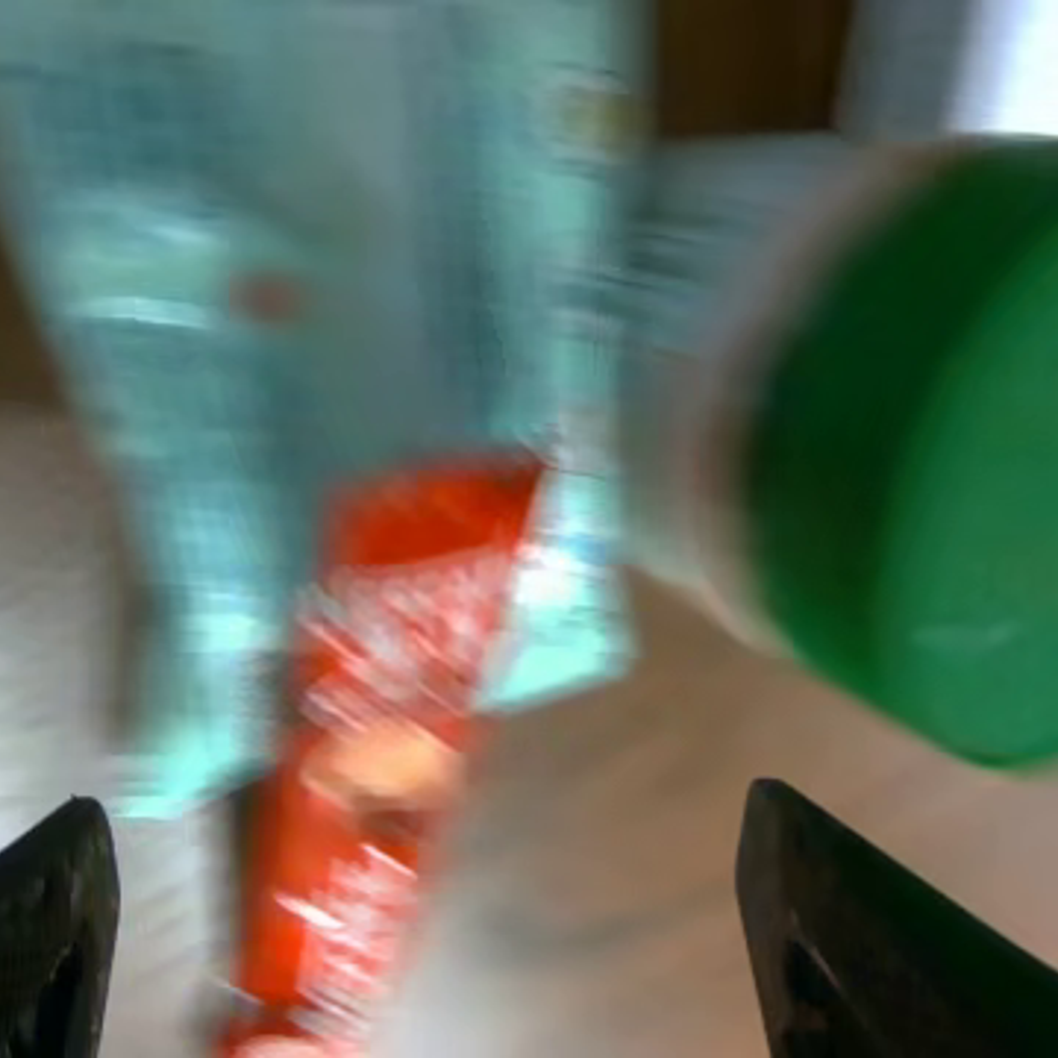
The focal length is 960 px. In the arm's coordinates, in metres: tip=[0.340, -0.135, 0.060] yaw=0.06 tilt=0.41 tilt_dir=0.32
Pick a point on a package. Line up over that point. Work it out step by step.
Package: at (401, 615)
Where the gripper would land: (296, 698)
Gap right in the image: about 0.013 m
Gap up in the image: about 0.011 m
Image right, in the arm's axes = (cos(yaw), sin(yaw)) = (cos(0.06), sin(0.06)) = (0.998, 0.060)
Image up, in the arm's axes = (-sin(yaw), cos(yaw)) = (-0.060, 0.998)
Move = gap right * image right + gap up * image up = 0.013 * (0.998, 0.060) + 0.011 * (-0.060, 0.998) = (0.012, 0.012) m
New position = tip + move = (0.340, -0.135) + (0.012, 0.012) = (0.352, -0.123) m
Distance to move = sqrt(0.012^2 + 0.012^2) = 0.017 m
Already lined up (within 0.02 m)? 0.017 < 0.02, so yes
